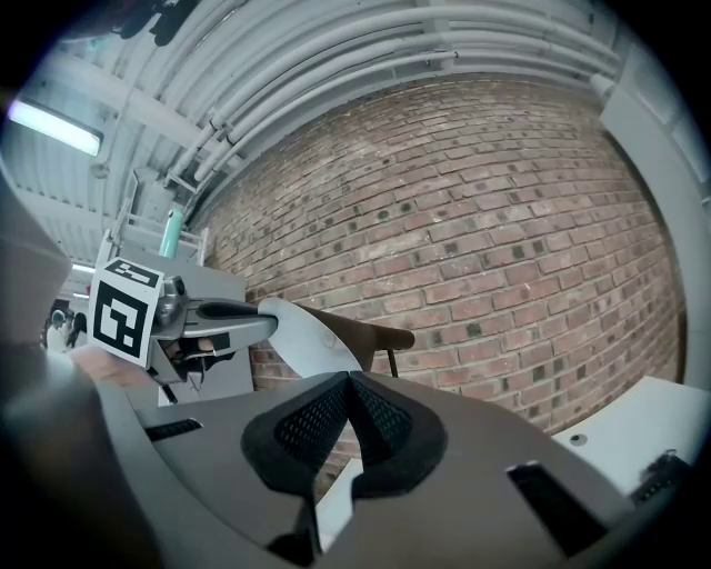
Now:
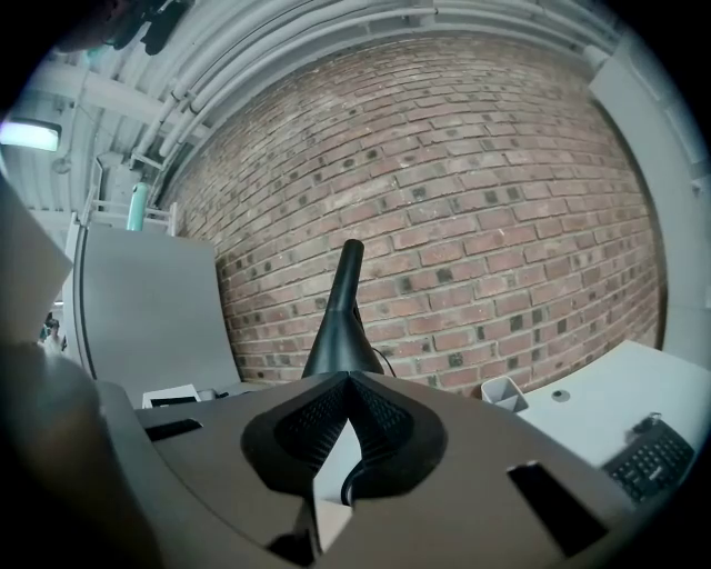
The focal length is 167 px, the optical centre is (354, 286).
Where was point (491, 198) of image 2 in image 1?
[518, 253]
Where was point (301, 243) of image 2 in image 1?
[334, 289]
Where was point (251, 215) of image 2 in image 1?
[285, 254]
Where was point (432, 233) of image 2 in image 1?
[463, 289]
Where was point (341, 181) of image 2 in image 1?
[376, 232]
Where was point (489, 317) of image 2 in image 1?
[513, 369]
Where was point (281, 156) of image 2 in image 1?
[316, 200]
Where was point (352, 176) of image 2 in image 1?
[386, 228]
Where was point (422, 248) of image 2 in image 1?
[453, 303]
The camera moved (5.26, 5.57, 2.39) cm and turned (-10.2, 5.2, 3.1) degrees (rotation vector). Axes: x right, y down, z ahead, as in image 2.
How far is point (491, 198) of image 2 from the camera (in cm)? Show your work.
Match in image 1: (518, 253)
Lens distortion: too large to triangulate
Estimated depth ≈ 35.2 cm
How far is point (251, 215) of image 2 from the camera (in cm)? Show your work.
Match in image 1: (285, 254)
Lens distortion: too large to triangulate
Estimated depth ≈ 58.0 cm
